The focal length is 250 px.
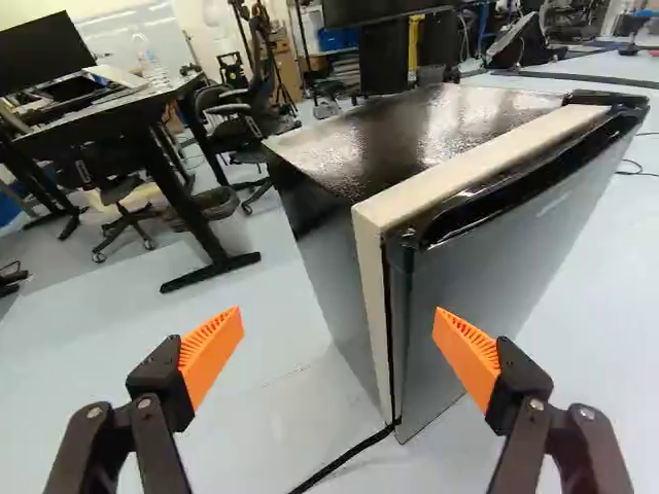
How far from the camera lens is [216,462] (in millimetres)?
772

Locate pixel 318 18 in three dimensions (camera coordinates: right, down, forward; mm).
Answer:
(-338, -3777, 3752)

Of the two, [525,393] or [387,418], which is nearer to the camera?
[525,393]

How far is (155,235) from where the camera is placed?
1895 mm

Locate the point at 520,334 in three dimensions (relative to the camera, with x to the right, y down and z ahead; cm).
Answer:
(66.8, 28.3, 90.3)

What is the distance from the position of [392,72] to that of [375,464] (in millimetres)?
4226

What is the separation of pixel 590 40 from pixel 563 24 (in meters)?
0.692

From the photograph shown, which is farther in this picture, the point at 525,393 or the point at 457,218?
the point at 457,218

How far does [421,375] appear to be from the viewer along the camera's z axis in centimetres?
41.4

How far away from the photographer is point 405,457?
711 millimetres

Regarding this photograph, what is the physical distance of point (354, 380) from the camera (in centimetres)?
88.6

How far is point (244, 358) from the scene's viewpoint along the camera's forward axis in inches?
40.03

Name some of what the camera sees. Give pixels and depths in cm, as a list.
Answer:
- dark bracket [607, 100]: 34.4 cm
- flat pale strip [373, 308]: 35.5 cm
- door [485, 300]: 36.3 cm
- fridge [422, 130]: 37.3 cm
- shiny rounded lip [515, 201]: 25.0 cm

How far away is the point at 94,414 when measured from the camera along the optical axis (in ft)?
0.312

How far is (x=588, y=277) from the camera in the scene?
1042 millimetres

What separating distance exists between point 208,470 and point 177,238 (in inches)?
60.65

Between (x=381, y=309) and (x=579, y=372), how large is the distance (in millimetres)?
918

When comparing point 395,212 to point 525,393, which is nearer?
point 525,393
